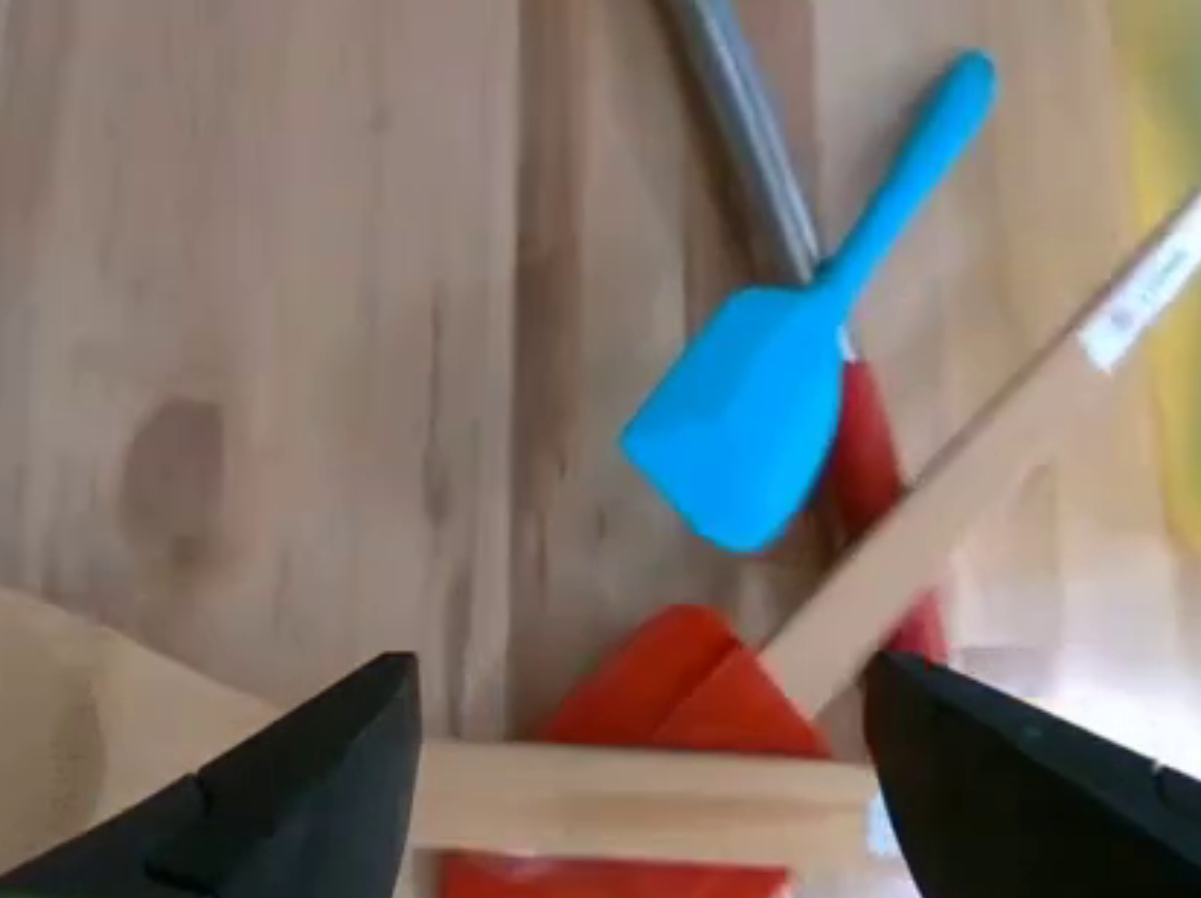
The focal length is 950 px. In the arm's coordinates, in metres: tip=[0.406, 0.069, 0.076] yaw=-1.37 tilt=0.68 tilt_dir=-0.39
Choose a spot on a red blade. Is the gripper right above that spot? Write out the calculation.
Red blade: at (623, 870)
Where the gripper would land: (442, 691)
Gap right in the picture: about 0.033 m
Gap up in the picture: about -0.034 m
Picture right, in the arm's axes = (cos(yaw), sin(yaw)) = (cos(-1.37), sin(-1.37)) = (0.199, -0.980)
Picture up, in the arm's axes = (-sin(yaw), cos(yaw)) = (0.980, 0.199)
Move = gap right * picture right + gap up * picture up = 0.033 * (0.199, -0.980) + (-0.034) * (0.980, 0.199) = (-0.027, -0.039) m
Goal = tip + move = (0.406, 0.069) + (-0.027, -0.039) = (0.379, 0.030) m
Length of the move = sqrt((-0.027)^2 + (-0.039)^2) = 0.047 m
Lined up (within 0.02 m)? 0.047 >= 0.02, so no
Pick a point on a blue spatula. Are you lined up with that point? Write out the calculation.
Blue spatula: at (769, 379)
Where the gripper would land: (442, 691)
Gap right in the picture: about 0.054 m
Gap up in the picture: about 0.061 m
Picture right, in the arm's axes = (cos(yaw), sin(yaw)) = (cos(-1.37), sin(-1.37)) = (0.199, -0.980)
Picture up, in the arm's axes = (-sin(yaw), cos(yaw)) = (0.980, 0.199)
Move = gap right * picture right + gap up * picture up = 0.054 * (0.199, -0.980) + 0.061 * (0.980, 0.199) = (0.071, -0.041) m
Goal = tip + move = (0.406, 0.069) + (0.071, -0.041) = (0.477, 0.028) m
Length of the move = sqrt(0.071^2 + (-0.041)^2) = 0.082 m
Lined up (within 0.02 m)? 0.082 >= 0.02, so no
